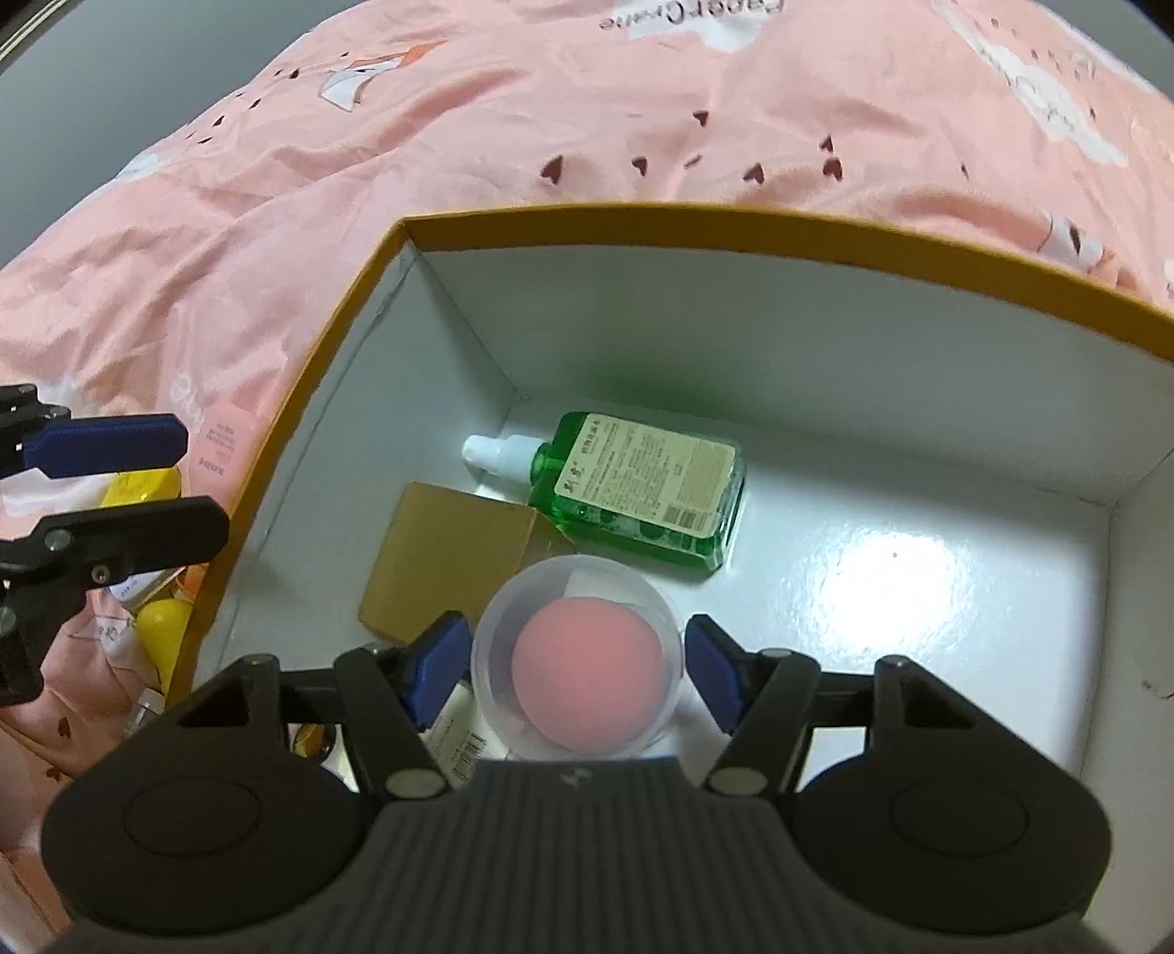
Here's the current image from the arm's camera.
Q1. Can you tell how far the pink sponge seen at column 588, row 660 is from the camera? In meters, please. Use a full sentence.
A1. Along the camera's viewing axis, the pink sponge seen at column 588, row 660 is 0.12 meters out.

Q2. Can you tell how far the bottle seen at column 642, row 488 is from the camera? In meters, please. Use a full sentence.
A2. Along the camera's viewing axis, the bottle seen at column 642, row 488 is 0.20 meters out.

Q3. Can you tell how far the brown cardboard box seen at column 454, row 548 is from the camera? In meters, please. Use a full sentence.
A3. Along the camera's viewing axis, the brown cardboard box seen at column 454, row 548 is 0.19 meters out.

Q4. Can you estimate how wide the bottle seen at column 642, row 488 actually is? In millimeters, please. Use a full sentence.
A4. The bottle seen at column 642, row 488 has a width of 48 millimeters.

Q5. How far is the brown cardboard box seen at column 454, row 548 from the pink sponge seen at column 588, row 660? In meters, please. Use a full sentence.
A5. The real-world distance between the brown cardboard box seen at column 454, row 548 and the pink sponge seen at column 588, row 660 is approximately 0.08 meters.

